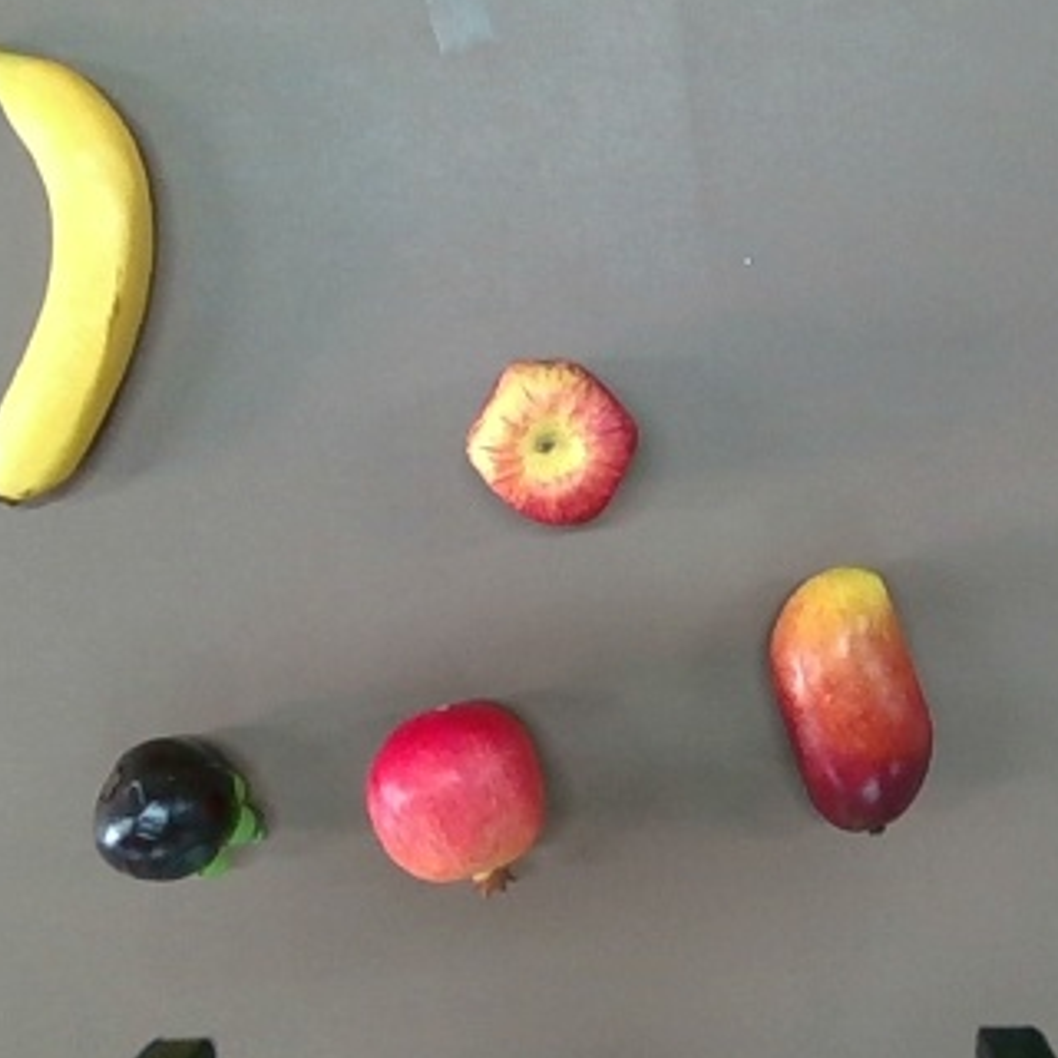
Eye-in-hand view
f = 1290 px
Q: For a person standing opposite the camera and facing it, which side of the apple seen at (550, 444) is the banana on from their point of view, right or left?
(A) right
(B) left
A: A
Q: Compared with the spot now at the image centre, does the banana slip out of the picture earlier or later when the camera turns right?
(A) earlier
(B) later
A: A
